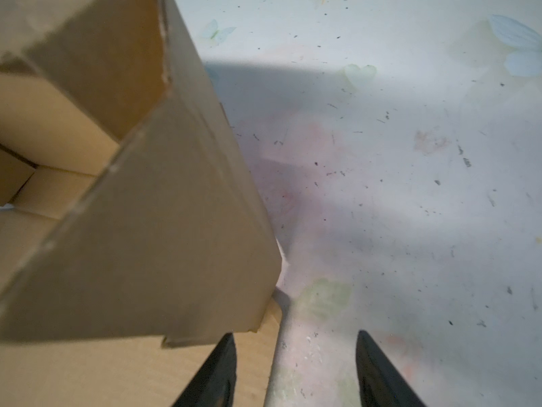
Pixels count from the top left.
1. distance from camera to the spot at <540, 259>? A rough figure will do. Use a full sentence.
By my estimate, the spot at <540, 259> is 0.15 meters from the camera.
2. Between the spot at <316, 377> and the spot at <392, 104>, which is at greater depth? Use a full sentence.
Seen from the camera, of the spot at <316, 377> and the spot at <392, 104> the further one is the spot at <392, 104>.
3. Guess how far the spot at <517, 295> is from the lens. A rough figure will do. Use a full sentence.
From the viewpoint of this photo, the spot at <517, 295> is 0.15 meters away.
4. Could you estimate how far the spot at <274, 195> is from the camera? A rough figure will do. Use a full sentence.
The camera depth at the spot at <274, 195> is 0.22 meters.
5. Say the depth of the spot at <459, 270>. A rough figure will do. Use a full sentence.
The camera sees the spot at <459, 270> at a depth of 0.16 meters.
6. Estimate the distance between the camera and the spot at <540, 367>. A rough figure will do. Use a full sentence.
The estimated depth of the spot at <540, 367> from the camera is 0.13 meters.
